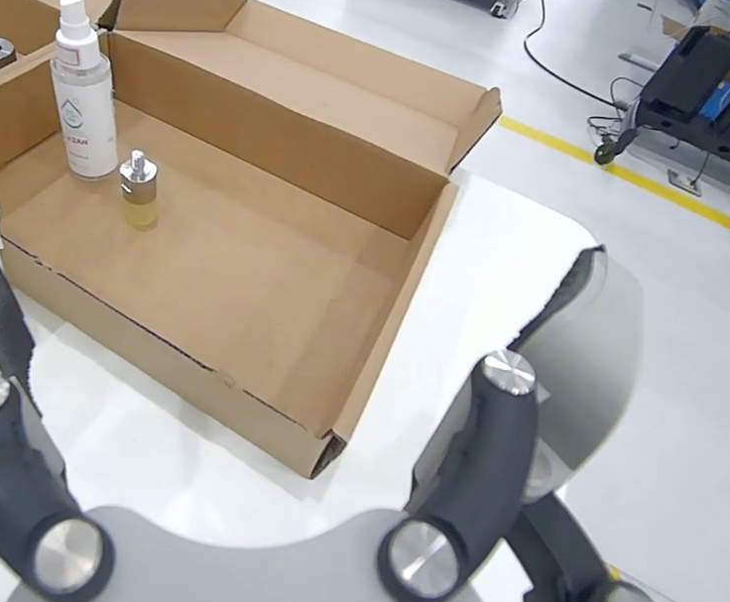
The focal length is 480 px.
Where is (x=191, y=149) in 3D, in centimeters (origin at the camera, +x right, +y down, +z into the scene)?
(-15.2, -13.1, 38.5)

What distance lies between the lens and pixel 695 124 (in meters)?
1.726

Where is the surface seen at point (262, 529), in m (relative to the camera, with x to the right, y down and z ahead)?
(-0.054, 0.117, 0.253)

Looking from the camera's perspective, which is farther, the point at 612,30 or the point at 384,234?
the point at 612,30

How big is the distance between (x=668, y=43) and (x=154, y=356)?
3411mm

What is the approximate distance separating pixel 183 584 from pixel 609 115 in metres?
2.328

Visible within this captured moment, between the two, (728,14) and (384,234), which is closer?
(384,234)

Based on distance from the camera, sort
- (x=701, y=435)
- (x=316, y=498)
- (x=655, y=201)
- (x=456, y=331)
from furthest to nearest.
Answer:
(x=655, y=201) > (x=701, y=435) > (x=456, y=331) > (x=316, y=498)

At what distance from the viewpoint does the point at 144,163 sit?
29.5 centimetres

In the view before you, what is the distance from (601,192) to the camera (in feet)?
5.415

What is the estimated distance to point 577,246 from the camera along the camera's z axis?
0.460 m

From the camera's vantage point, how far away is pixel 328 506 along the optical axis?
271mm

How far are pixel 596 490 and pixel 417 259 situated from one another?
941mm

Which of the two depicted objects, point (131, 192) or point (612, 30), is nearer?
point (131, 192)

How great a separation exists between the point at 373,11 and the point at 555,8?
1213mm

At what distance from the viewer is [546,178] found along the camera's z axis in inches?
64.19

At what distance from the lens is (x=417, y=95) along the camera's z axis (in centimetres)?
52.5

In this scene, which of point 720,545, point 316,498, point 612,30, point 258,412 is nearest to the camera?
point 258,412

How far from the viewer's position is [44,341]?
265 millimetres

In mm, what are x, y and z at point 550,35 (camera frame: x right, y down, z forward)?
(946, -1339, 2418)

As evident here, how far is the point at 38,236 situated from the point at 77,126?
0.275ft

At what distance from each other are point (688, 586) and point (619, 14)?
3.054 meters

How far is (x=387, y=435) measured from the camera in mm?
303
